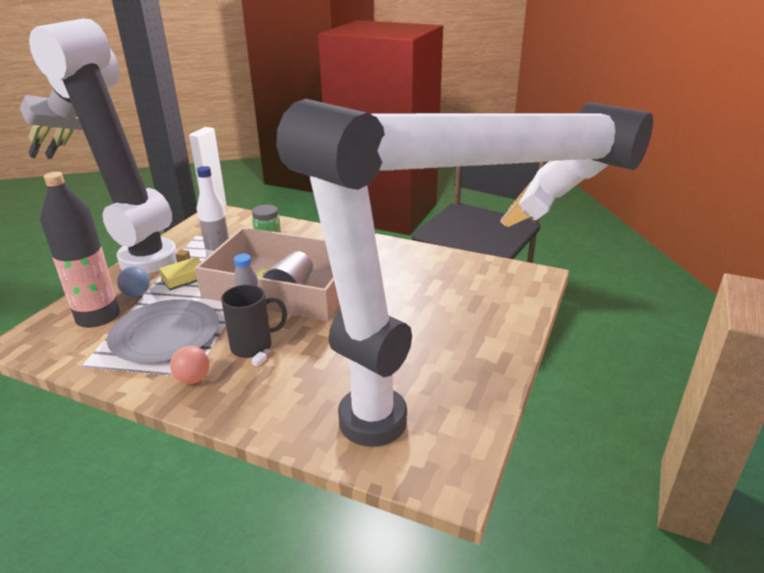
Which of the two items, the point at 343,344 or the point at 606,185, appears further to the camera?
the point at 606,185

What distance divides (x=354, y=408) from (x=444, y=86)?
13.789ft

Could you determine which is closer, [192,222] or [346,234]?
[346,234]

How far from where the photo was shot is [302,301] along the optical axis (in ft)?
4.043

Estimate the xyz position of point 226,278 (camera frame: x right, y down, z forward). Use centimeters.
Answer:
(-32.5, -1.7, 126.7)

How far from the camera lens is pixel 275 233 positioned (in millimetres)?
1412

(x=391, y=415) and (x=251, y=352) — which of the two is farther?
(x=251, y=352)

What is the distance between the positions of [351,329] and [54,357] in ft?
2.138

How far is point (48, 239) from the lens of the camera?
3.721ft

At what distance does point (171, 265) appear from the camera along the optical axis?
1.380 m

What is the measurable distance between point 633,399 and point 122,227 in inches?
76.50

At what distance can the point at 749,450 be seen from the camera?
1610 mm

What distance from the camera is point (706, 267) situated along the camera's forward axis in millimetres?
3030

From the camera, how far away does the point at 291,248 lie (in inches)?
55.90

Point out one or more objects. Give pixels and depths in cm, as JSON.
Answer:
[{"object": "ball", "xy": [189, 364], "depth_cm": 104.2}, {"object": "plate", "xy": [161, 330], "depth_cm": 121.2}]

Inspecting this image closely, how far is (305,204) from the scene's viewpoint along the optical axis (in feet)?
12.936

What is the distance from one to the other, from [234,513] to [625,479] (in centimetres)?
129.3

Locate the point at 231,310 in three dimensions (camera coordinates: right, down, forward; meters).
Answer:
(-0.269, 0.044, 1.088)
